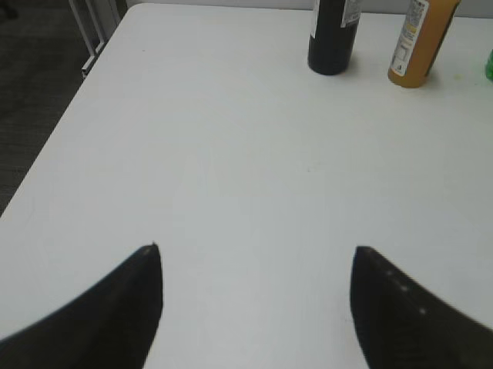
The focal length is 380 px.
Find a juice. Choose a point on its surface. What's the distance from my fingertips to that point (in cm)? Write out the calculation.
Where the fingertips would meet: pixel (255, 283), depth ≈ 12.0 cm
Juice: pixel (419, 47), depth ≈ 46.8 cm
Forward = object depth − fingertip depth = 46.8 − 12.0 = 34.8 cm
Right of the fingertips ≈ 20.9 cm
Down from the fingertips ≈ -18.8 cm
Total distance = √(forward² + right² + down²) = √(34.8² + 20.9² + (-18.8)²) = 44.7 cm
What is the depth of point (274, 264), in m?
0.346
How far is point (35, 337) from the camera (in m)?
0.071
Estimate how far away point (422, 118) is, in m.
0.472
